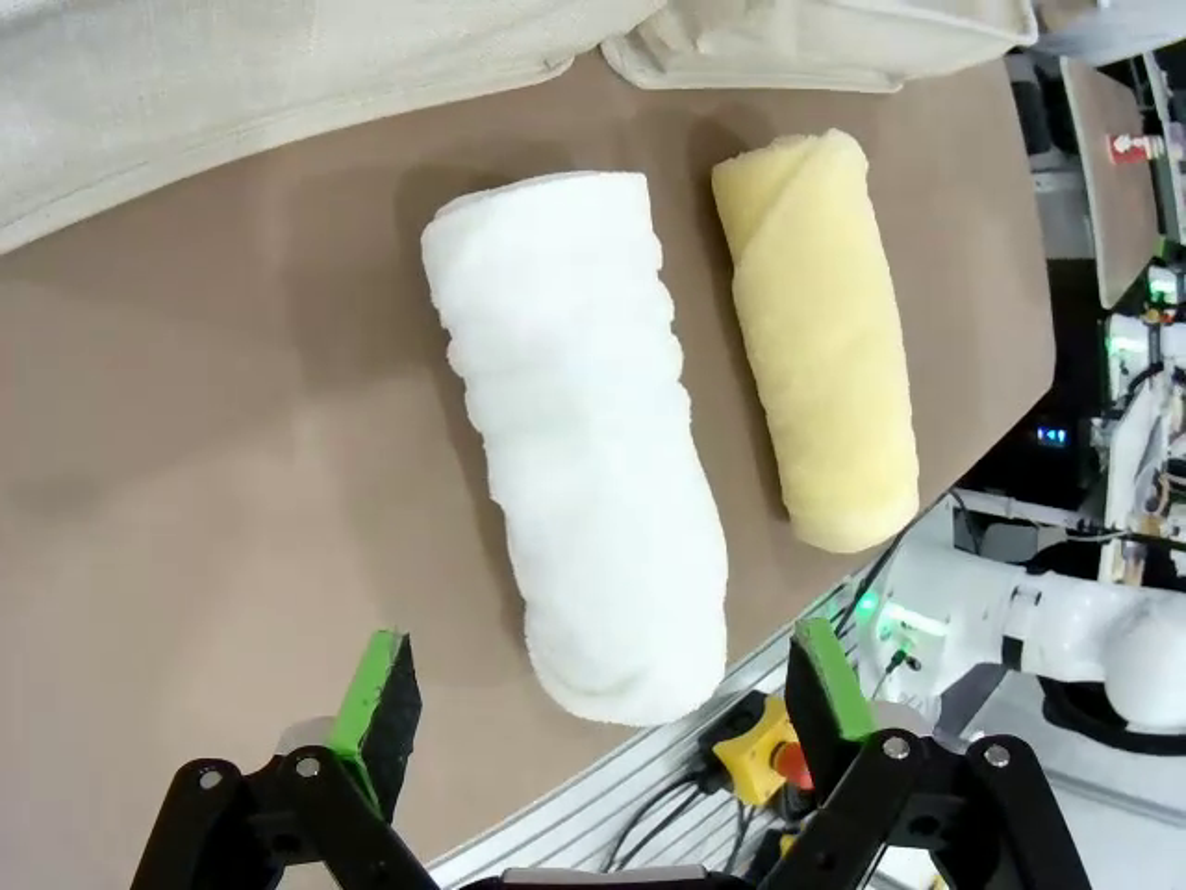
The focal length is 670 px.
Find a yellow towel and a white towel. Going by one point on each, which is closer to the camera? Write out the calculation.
Yellow towel: at (816, 336), depth ≈ 30.0 cm
White towel: at (584, 483), depth ≈ 22.6 cm
Comparison: 22.6 < 30.0
Closer to the camera: white towel
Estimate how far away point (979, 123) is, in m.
0.51
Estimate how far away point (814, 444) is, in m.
0.32
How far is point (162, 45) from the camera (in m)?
0.11
